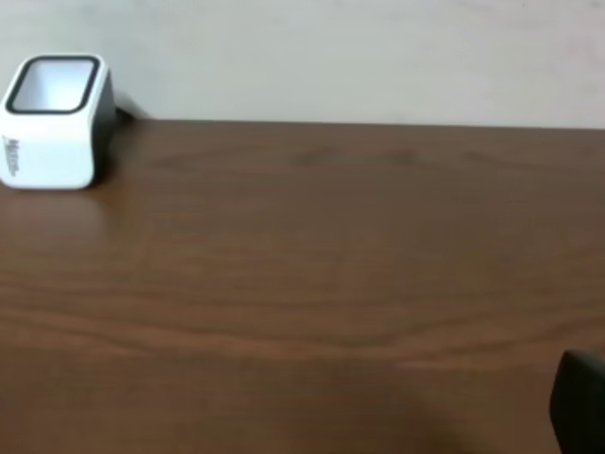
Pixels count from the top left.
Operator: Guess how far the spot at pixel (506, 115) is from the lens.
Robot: 60.2cm
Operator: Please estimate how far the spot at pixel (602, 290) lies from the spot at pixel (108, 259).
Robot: 34.0cm
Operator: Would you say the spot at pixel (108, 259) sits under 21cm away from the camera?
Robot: no
